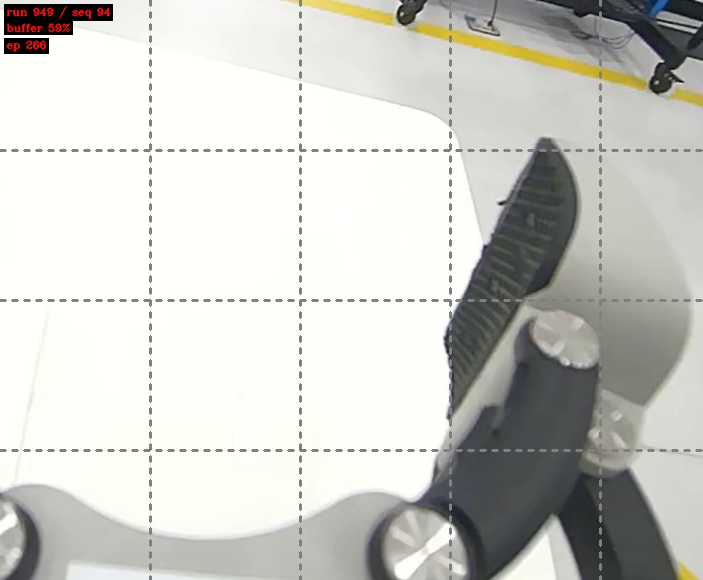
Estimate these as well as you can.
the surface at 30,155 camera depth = 13.8 inches
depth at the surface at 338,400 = 13.7 inches
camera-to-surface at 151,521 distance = 10.9 inches
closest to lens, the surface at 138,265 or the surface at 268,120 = the surface at 138,265
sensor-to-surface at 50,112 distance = 14.7 inches
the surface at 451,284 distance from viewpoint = 16.8 inches
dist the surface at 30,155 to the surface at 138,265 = 4.3 inches
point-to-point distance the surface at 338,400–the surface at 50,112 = 10.5 inches
